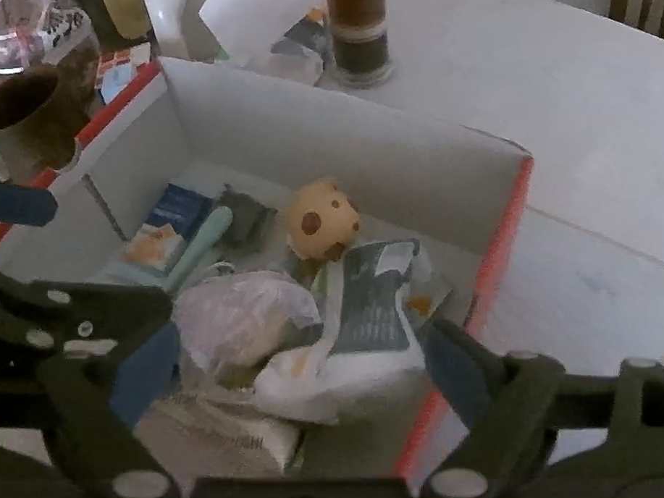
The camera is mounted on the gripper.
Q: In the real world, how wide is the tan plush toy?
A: ~42 millimeters.
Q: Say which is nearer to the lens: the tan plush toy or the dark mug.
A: The tan plush toy.
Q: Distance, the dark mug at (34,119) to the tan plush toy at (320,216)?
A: ~241 millimeters.
